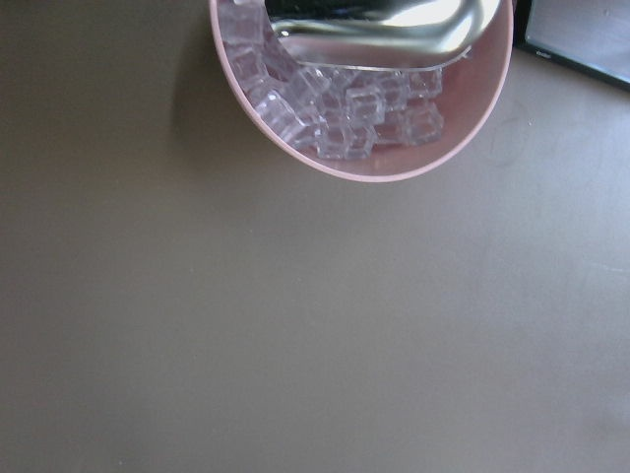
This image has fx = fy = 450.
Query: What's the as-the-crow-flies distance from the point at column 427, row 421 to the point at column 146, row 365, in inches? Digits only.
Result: 10.4
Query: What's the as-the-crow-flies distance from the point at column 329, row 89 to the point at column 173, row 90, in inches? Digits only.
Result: 4.4
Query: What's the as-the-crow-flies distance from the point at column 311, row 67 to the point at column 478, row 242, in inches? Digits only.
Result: 9.4
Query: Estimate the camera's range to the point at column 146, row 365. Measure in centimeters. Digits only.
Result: 34.1
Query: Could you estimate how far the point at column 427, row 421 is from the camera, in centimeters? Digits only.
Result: 43.4
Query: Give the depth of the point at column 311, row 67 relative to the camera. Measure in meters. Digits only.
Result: 0.293
